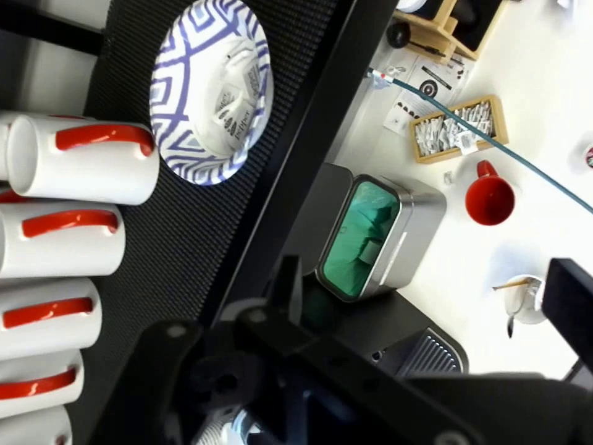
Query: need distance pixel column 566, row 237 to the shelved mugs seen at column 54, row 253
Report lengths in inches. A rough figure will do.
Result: ~32 inches
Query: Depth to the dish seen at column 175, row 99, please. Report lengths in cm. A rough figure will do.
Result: The depth is 39 centimeters.
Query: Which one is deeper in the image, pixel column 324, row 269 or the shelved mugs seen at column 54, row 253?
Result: That would be pixel column 324, row 269.
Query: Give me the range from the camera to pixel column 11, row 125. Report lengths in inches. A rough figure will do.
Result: Maybe 17 inches.
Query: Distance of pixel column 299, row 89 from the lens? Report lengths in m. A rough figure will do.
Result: Looks like 0.35 meters.
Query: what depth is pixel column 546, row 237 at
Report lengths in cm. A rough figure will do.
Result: About 82 centimeters.
